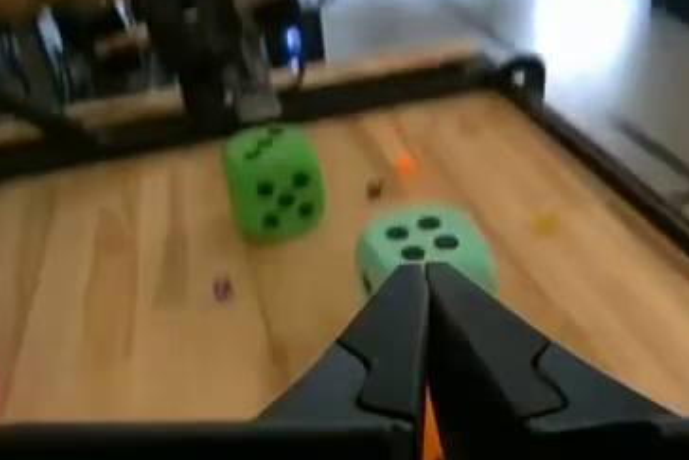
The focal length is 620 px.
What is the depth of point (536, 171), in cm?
63.5
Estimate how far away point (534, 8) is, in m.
3.685
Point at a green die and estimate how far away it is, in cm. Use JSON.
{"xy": [271, 167], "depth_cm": 53.0}
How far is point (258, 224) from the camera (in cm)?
55.0
